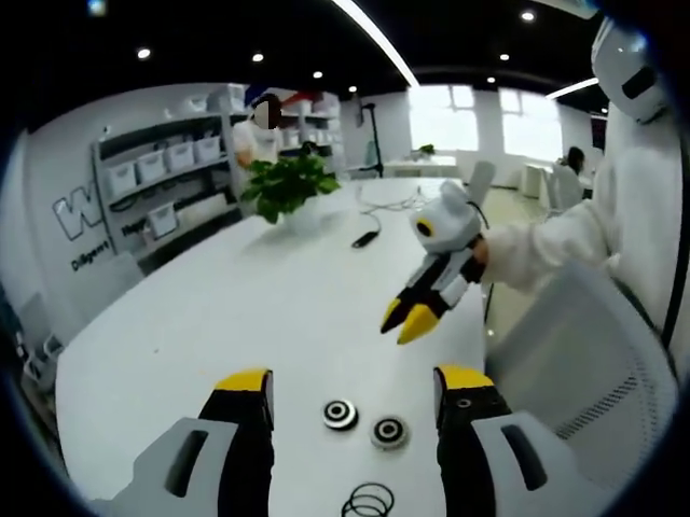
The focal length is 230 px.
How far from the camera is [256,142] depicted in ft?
4.466

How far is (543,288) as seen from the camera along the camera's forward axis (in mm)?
218

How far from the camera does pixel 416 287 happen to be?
0.288 metres

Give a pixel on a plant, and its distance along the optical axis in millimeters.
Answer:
[286,183], 709 millimeters

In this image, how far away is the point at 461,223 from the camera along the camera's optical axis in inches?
9.53

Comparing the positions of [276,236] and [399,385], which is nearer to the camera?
[399,385]

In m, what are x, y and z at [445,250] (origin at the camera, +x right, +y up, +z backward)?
(0.122, 0.019, -0.278)

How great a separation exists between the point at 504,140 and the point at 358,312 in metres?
5.624

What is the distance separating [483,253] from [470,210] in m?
0.056

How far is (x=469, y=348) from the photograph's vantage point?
0.970 feet

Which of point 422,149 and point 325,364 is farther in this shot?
point 422,149

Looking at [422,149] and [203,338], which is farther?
[422,149]

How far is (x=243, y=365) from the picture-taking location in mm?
321

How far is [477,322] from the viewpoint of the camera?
1.107 ft

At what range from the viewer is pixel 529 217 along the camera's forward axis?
2.831 m

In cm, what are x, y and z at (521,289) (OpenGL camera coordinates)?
(24.8, -3.5, -26.6)

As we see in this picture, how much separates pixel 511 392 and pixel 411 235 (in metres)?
0.549

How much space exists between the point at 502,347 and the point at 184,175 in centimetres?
302.5
